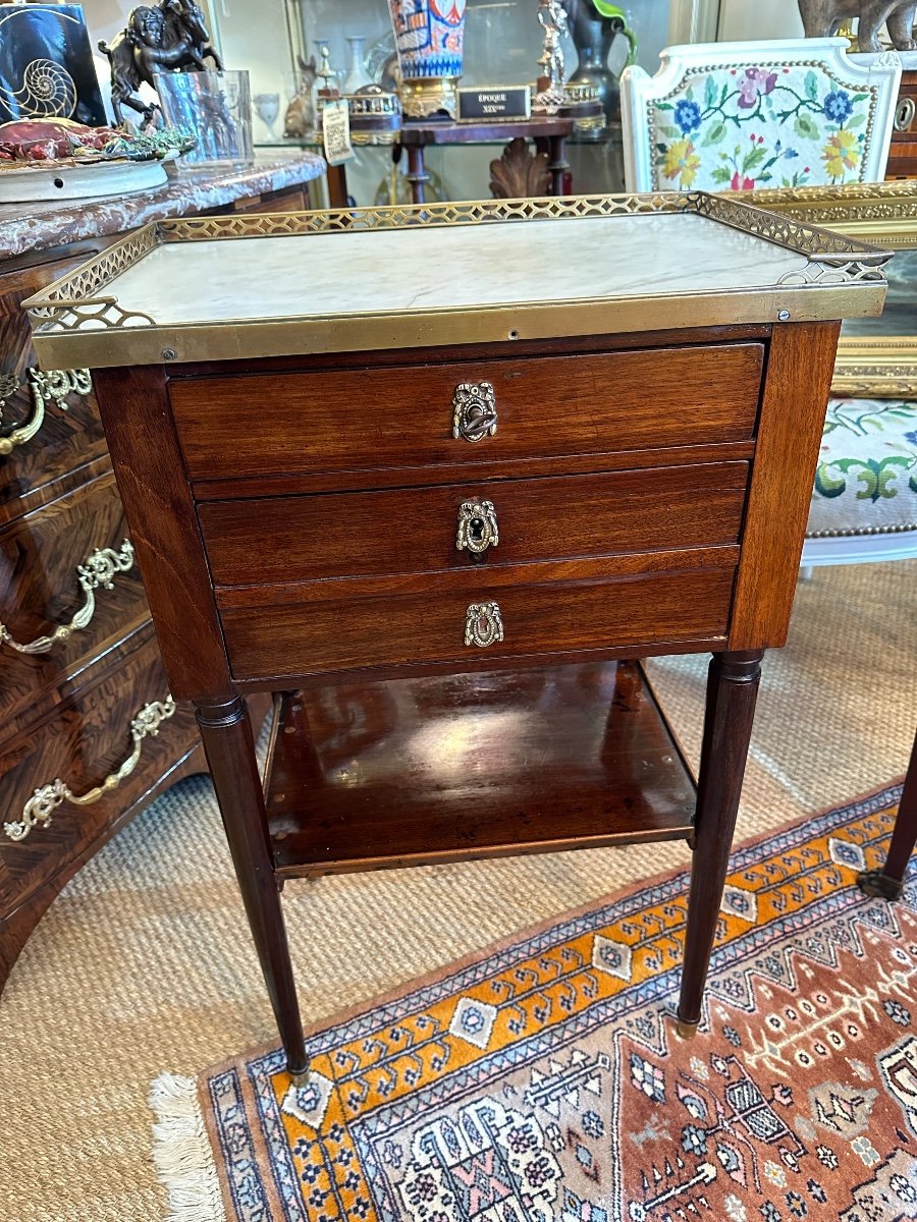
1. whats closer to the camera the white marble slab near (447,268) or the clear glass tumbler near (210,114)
The white marble slab.
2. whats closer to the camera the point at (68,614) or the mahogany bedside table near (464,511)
The mahogany bedside table near (464,511).
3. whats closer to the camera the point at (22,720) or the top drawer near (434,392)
The top drawer near (434,392).
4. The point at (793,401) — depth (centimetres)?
Roughly 67.0 cm from the viewpoint.
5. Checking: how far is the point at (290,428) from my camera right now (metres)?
Its depth is about 0.650 m.
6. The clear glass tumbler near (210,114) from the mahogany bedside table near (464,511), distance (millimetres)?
Approximately 697 mm.
